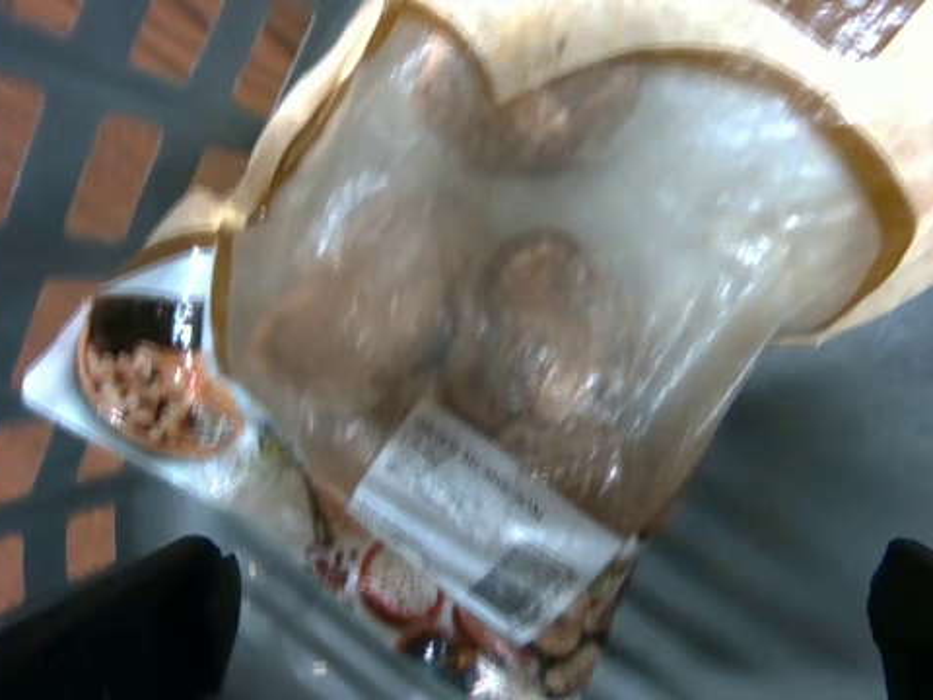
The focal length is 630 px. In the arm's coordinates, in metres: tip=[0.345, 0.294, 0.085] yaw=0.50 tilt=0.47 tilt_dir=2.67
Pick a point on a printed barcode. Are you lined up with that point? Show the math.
Printed barcode: pixel (527, 576)
Going straight down, the gripper lands at: (564, 521)
Error right in the image ≈ -0.008 m
Error up in the image ≈ -0.014 m
Image right, in the arm's axes = (cos(yaw), sin(yaw)) = (cos(0.50), sin(0.50)) = (0.878, 0.479)
Image up, in the arm's axes = (-sin(yaw), cos(yaw)) = (-0.479, 0.878)
Move = error right · image right + error up · image up = -0.008 · (0.878, 0.479) + (-0.014) · (-0.479, 0.878) = (0.000, -0.016) m
Target = tip + move = (0.345, 0.294) + (0.000, -0.016) = (0.345, 0.278) m
Length of the move = √(0.000² + (-0.016)²) = 0.016 m
Lined up (within 0.02 m)? 0.016 < 0.02, so yes
